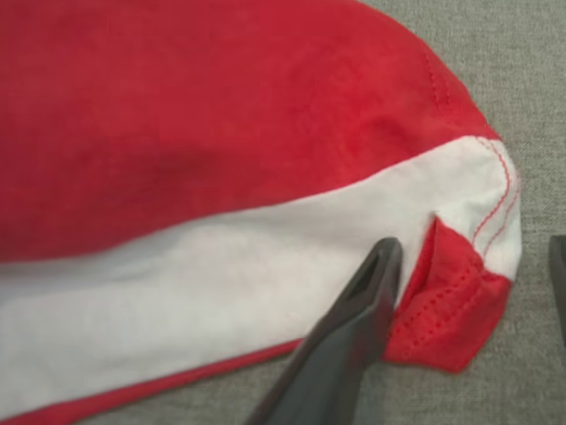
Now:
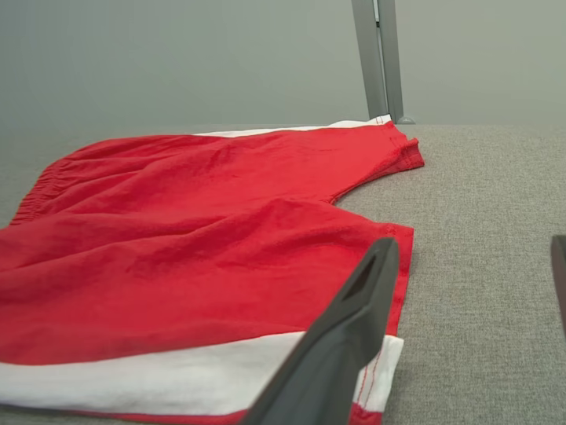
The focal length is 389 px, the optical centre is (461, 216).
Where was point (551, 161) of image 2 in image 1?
out of view
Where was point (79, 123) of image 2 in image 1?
out of view
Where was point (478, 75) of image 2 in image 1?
out of view
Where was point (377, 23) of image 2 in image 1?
out of view
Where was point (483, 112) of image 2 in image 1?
out of view
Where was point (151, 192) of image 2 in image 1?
out of view
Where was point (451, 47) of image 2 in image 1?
out of view
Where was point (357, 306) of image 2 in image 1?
on the gripper
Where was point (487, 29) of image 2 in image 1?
out of view
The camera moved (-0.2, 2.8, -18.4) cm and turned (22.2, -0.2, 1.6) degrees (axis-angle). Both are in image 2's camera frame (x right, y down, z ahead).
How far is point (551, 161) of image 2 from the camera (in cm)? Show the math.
In image 1: out of view, so can't triangulate
Depth by eye ≈ 37.9 cm
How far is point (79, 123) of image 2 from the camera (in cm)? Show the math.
In image 1: out of view, so can't triangulate
Depth by eye ≈ 76.9 cm
